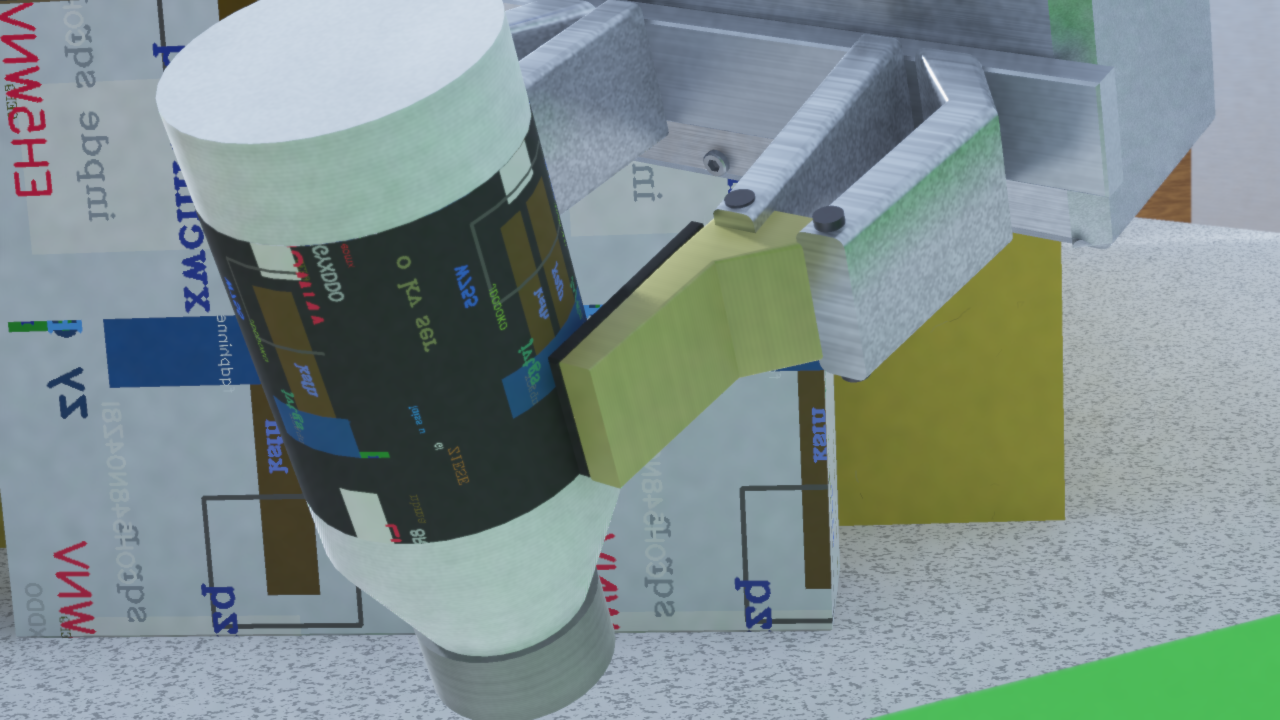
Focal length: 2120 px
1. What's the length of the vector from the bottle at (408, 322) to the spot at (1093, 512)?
41.9 centimeters
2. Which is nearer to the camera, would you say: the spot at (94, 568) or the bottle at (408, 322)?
The bottle at (408, 322)
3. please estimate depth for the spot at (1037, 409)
63.9 centimeters
